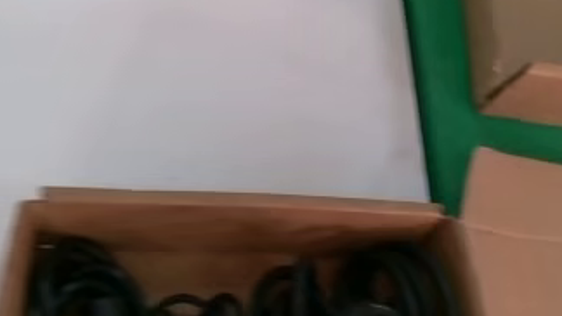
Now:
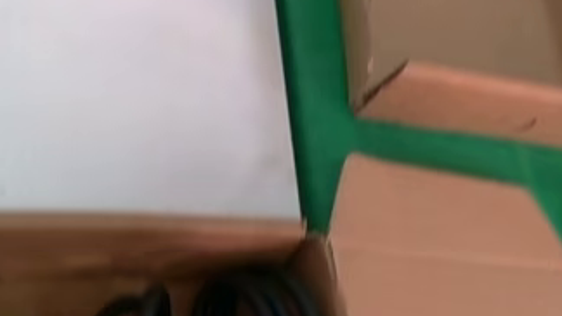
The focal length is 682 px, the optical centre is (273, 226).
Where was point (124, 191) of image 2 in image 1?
[274, 178]
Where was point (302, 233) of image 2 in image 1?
[437, 216]
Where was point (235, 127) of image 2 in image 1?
[369, 122]
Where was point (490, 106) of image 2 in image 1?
out of view
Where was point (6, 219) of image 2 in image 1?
[192, 197]
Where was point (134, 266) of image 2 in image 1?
[289, 241]
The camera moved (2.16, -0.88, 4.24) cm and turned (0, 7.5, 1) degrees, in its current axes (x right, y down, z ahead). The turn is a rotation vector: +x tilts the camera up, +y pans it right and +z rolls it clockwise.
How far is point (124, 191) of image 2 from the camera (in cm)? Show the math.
Match in image 1: (274, 178)
Lens distortion: small
Without the rotation = (274, 178) rotated by (0, -7.5, -1) degrees = (183, 178)
Shift in x = 183 - 124 = 59 px
Pixels from centre = 183 - 273 = -90 px
Depth = (focal length × move right - pixels from centre × move ahead) / shift = (682 × 2.16 - (-90) × 4.24) / 59 = (1473.12 - (-381.6)) / 59 = 1854.72 / 59 = 31.4 cm
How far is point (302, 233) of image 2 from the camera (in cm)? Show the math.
Match in image 1: (437, 216)
Lens distortion: small
Without the rotation = (437, 216) rotated by (0, -7.5, -1) degrees = (345, 214)
Shift in x = 345 - 302 = 43 px
Pixels from centre = 345 - 273 = 72 px
Depth = (focal length × move right - pixels from centre × move ahead) / shift = (682 × 2.16 - 72 × 4.24) / 43 = (1473.12 - 305.28) / 43 = 1167.84 / 43 = 27.2 cm
